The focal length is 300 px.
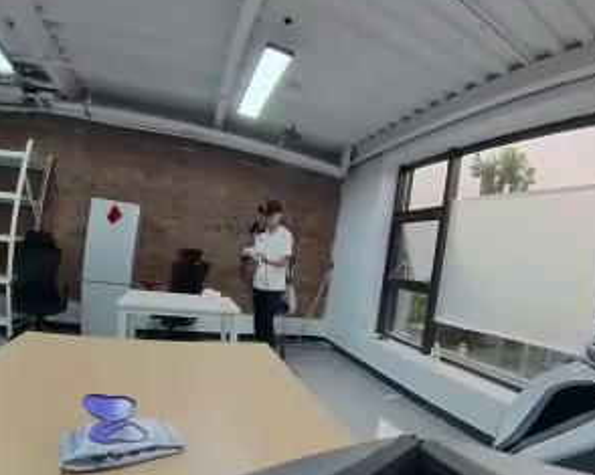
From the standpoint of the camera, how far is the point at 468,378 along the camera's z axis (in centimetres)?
212.0

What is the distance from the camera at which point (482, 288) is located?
2453mm

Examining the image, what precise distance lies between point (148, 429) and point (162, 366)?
18.27 inches

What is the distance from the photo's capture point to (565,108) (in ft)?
5.72

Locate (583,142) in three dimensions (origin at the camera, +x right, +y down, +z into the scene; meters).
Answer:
(2.169, -0.903, 1.715)

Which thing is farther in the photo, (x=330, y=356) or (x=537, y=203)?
(x=330, y=356)

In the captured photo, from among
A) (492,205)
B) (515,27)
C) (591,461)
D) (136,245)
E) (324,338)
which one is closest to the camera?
(591,461)

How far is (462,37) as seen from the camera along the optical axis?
1.94 meters

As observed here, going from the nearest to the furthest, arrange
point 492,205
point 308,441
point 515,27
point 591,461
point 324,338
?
point 591,461, point 308,441, point 515,27, point 492,205, point 324,338

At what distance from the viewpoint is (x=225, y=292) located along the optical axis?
179.95 inches

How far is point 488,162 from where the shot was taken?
269.6 cm

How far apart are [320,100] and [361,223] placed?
172.9 centimetres

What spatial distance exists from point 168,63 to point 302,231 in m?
2.88

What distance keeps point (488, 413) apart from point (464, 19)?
2970 mm

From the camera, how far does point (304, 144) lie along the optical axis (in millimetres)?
4923

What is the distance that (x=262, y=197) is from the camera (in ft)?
15.58

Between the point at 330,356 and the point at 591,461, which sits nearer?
the point at 591,461

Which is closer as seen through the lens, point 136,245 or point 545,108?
point 545,108

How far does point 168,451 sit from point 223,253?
161.89 inches

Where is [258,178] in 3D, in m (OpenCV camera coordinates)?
(-0.589, -0.860, 4.732)

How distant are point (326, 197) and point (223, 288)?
2124 mm

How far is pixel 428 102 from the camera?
9.748 feet

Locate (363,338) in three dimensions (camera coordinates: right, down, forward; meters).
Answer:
(0.798, 1.300, 3.727)
